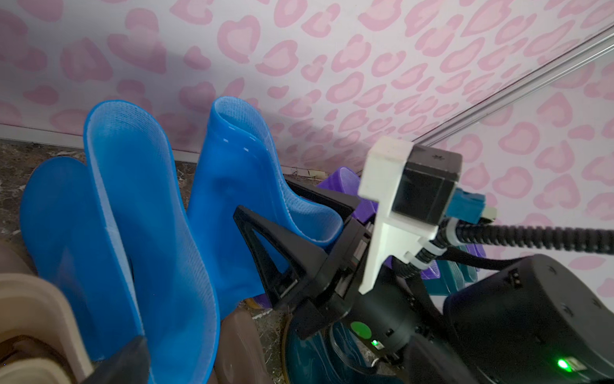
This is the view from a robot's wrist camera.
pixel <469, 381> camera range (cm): 7.4
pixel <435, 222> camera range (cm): 14.1
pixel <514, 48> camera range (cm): 56.3
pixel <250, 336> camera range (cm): 38.6
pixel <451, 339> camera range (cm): 17.2
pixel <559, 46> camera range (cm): 60.4
